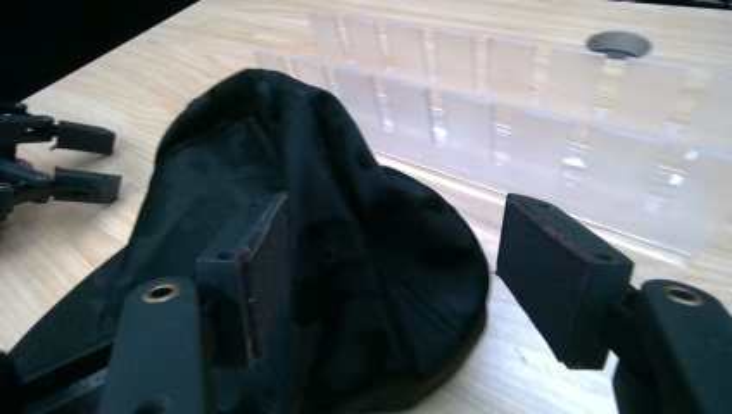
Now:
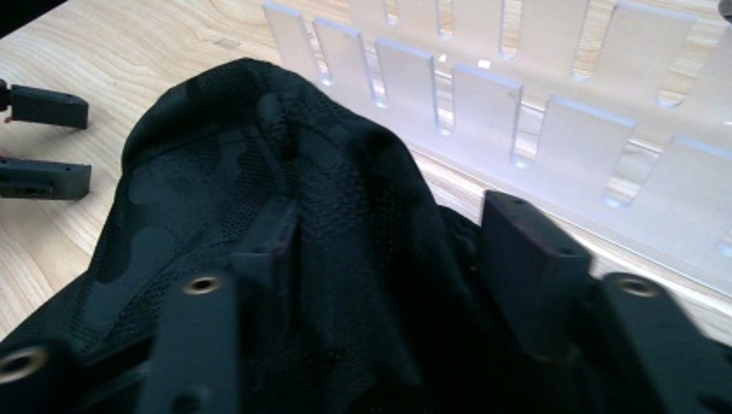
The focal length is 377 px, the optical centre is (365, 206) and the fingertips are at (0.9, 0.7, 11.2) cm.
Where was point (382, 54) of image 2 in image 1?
[340, 81]
